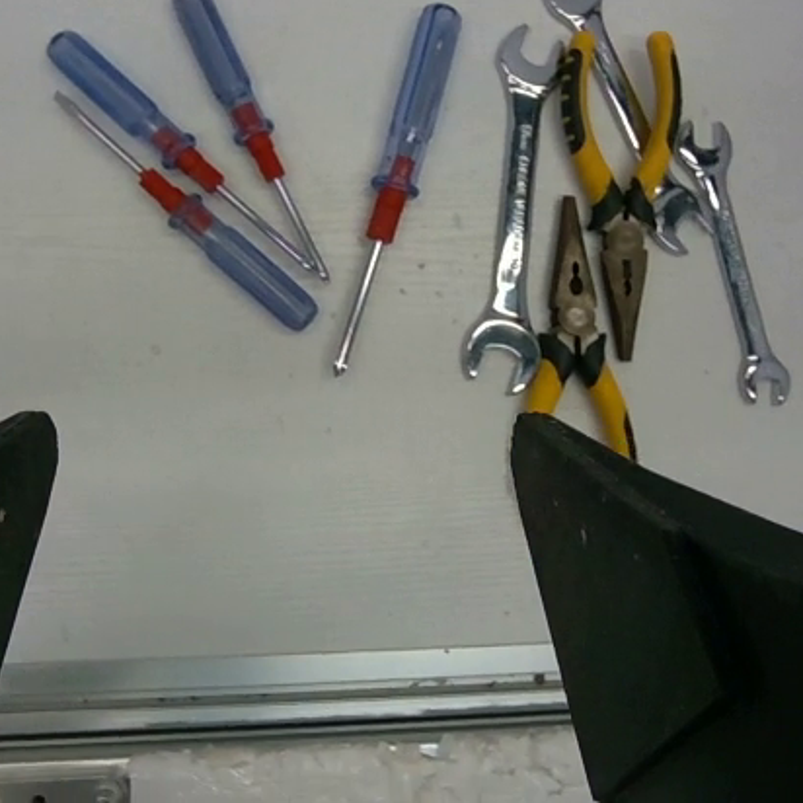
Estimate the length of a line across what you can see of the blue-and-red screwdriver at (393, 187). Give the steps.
Actual size ≈ 18.3 cm
Opposite edges: (345, 371), (443, 4)
Size in the image = √((443 - 345)² + (371 - 4)²) = 380 px
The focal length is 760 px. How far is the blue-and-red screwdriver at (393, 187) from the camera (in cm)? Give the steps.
Depth = focal length × actual size / size in the image = 760 × 18.3 / 380 = 36.6 cm
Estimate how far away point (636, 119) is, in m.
0.381
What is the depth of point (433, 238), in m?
0.375
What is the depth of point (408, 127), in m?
0.358
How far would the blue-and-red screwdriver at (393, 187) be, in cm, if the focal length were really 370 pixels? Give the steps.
Depth = focal length × actual size / size in the image = 370 × 18.3 / 380 = 17.8 cm
